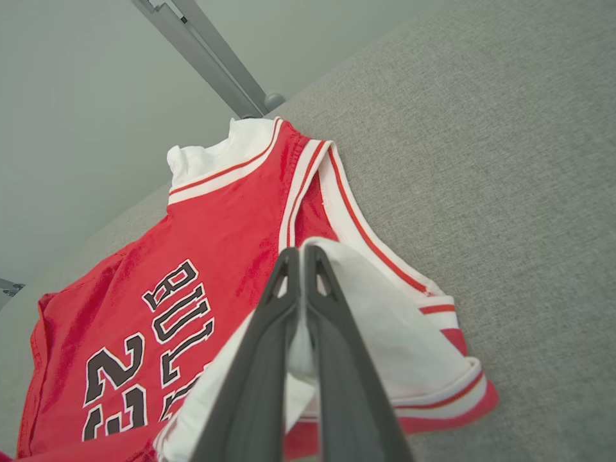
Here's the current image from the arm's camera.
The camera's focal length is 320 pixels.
Measured point to point, the point at column 304, row 66 and the metal rail seen at column 213, row 58 are 171 millimeters apart.
By my estimate, the metal rail seen at column 213, row 58 is 557 millimeters from the camera.
Looking through the camera, the point at column 458, row 205 is about 187 millimeters away.
In the depth comparison of the point at column 609, row 88 and the point at column 176, row 293, the closer one is the point at column 609, row 88.
The point at column 458, row 205 and the point at column 67, row 148 sit about 765 millimeters from each other.
Between the point at column 79, row 380 and the point at column 67, row 148, the one that lies farther from the camera is the point at column 67, row 148.
